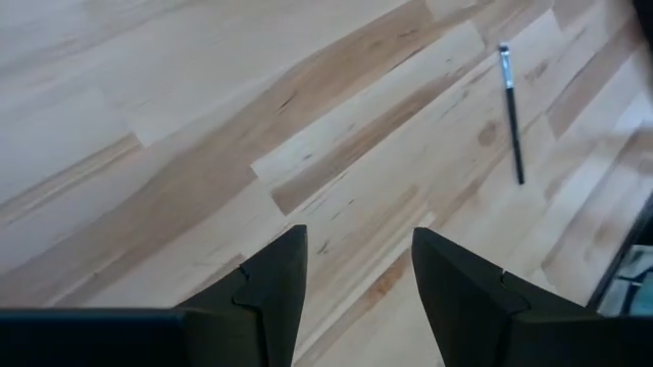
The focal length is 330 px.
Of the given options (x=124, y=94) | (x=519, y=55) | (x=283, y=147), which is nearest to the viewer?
(x=124, y=94)

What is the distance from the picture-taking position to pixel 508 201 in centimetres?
34.6

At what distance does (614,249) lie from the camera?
1.428ft

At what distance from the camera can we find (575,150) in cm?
40.9

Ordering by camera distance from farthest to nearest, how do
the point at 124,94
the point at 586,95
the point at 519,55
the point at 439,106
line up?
the point at 586,95 → the point at 519,55 → the point at 439,106 → the point at 124,94

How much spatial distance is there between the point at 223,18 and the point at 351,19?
4.11 inches

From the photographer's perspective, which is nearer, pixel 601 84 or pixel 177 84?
pixel 177 84

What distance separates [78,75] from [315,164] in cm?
15.5

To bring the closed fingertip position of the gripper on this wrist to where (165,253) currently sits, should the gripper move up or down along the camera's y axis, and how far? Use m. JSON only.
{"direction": "down", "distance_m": 0.022}

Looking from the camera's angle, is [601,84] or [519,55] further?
[601,84]

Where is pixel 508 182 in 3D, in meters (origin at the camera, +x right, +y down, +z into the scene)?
(0.190, -0.004, 0.348)

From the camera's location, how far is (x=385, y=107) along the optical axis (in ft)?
0.93

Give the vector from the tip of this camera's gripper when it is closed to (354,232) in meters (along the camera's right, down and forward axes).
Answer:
(0.010, 0.018, 0.152)

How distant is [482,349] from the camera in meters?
0.06

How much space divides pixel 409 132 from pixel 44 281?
27.1 centimetres

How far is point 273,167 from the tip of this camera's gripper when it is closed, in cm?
13.9

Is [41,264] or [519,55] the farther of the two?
[519,55]

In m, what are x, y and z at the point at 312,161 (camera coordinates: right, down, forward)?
(-0.012, -0.019, 0.249)

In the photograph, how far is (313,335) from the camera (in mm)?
241

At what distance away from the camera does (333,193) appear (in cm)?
25.5

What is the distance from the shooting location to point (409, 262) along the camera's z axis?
0.28m

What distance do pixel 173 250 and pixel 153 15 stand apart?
5.81 inches

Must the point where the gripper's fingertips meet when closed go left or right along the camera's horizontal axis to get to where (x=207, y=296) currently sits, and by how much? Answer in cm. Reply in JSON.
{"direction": "left", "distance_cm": 3.3}

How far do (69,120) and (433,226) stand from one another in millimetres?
275

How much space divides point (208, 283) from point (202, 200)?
5.4 cm

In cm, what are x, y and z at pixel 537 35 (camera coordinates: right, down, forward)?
(24.7, -17.9, 38.7)

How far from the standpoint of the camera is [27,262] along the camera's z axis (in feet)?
0.56
